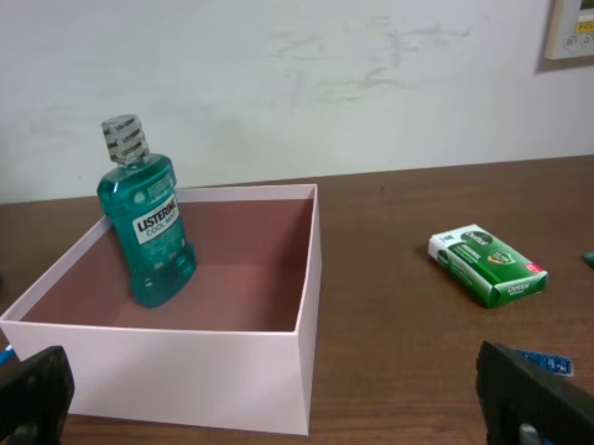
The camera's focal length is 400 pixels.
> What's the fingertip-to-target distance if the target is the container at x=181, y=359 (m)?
0.155 metres
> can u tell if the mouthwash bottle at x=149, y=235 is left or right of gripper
left
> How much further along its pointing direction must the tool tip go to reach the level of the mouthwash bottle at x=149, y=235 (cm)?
24.8 centimetres
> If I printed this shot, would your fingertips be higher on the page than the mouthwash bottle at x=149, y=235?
no
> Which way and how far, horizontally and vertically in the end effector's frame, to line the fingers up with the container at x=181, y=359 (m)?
0.049 metres left; 0.100 metres down
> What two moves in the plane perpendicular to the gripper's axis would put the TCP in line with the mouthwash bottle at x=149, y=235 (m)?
0.104 metres left; 0.089 metres down
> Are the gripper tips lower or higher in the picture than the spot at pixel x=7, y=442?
higher
